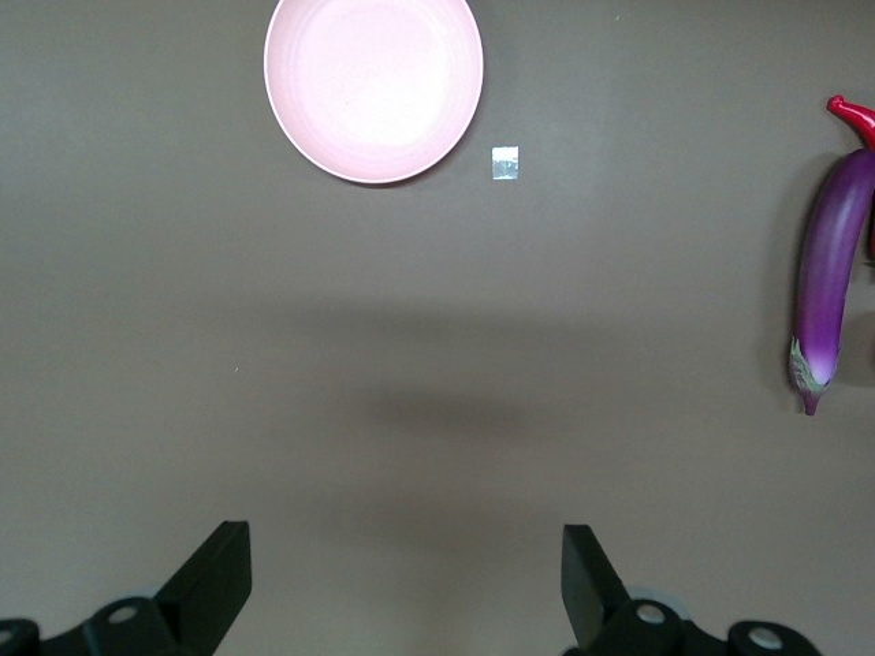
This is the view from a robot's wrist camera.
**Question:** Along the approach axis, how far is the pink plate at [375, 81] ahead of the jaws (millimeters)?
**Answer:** Looks like 353 mm.

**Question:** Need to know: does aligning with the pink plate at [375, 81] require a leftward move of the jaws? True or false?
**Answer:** True

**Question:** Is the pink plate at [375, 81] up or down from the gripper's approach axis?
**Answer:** Move the gripper up.

